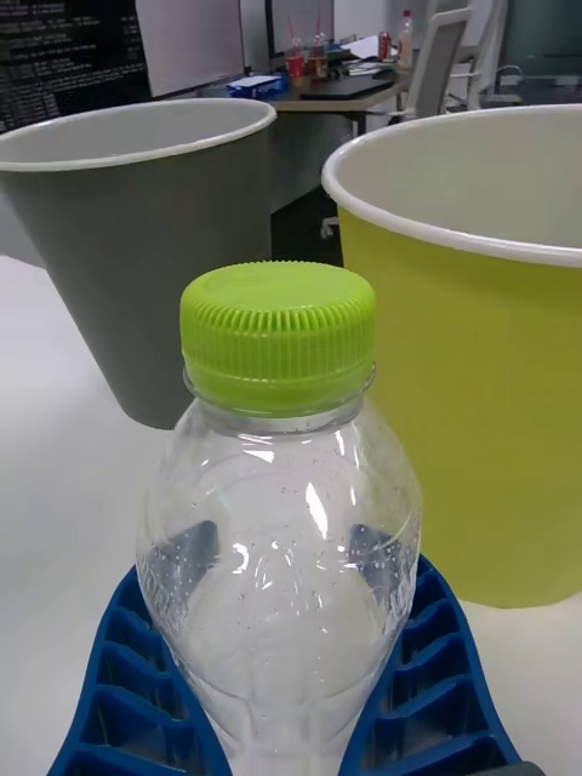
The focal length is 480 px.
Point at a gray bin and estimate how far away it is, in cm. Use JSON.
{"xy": [120, 220], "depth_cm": 28.9}
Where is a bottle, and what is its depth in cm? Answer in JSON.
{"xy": [405, 50], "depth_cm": 219.5}
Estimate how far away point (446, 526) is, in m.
0.247
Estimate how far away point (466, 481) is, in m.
0.214
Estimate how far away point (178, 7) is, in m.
1.659
